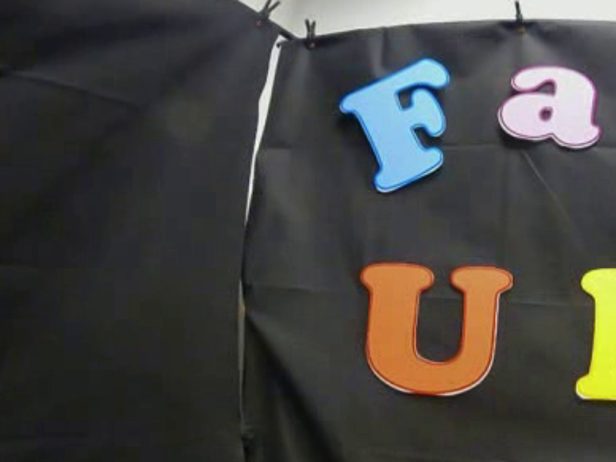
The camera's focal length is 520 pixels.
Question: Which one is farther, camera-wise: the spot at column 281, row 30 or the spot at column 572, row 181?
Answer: the spot at column 281, row 30

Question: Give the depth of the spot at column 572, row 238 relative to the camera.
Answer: roughly 91.8cm

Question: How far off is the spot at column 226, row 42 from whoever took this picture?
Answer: roughly 116.9cm

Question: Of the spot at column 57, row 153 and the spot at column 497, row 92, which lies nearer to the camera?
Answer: the spot at column 57, row 153

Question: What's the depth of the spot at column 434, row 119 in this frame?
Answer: roughly 112.8cm

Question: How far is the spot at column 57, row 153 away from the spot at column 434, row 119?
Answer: roughly 80.6cm

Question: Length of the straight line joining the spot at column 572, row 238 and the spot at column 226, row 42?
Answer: roughly 95.3cm

